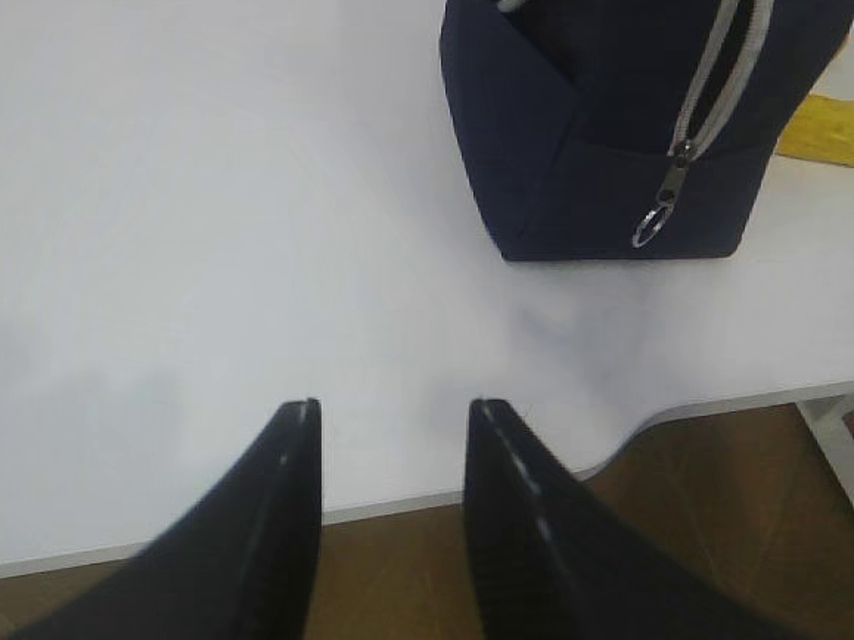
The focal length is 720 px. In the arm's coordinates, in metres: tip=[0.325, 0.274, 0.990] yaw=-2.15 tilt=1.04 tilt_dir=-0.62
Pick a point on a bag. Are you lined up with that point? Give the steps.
Bag: pixel (629, 71)
Where the gripper would land if it went straight down: below the picture
Gap right in the picture ≈ 0.104 m
Gap up in the picture ≈ 0.209 m
Picture right, in the arm's axes = (cos(yaw), sin(yaw)) = (cos(-2.15), sin(-2.15)) = (-0.547, -0.837)
Picture up, in the arm's axes = (-sin(yaw), cos(yaw)) = (0.837, -0.547)
Move = gap right × picture right + gap up × picture up = 0.104 × (-0.547, -0.837) + 0.209 × (0.837, -0.547) = (0.118, -0.201) m
Target = tip + move = (0.325, 0.274) + (0.118, -0.201) = (0.443, 0.073) m
Length of the move = √(0.118² + (-0.201)²) = 0.233 m
Lined up (within 0.02 m)? 0.233 ≥ 0.02, so no
